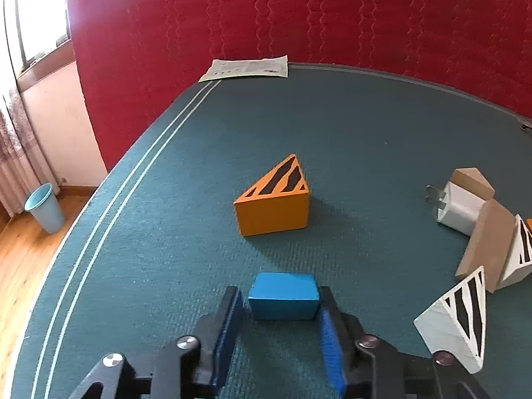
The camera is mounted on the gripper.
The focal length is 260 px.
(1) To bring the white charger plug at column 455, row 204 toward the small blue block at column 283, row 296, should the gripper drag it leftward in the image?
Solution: yes
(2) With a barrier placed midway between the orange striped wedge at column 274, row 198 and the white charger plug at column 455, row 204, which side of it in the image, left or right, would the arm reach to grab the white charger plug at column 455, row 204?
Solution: right
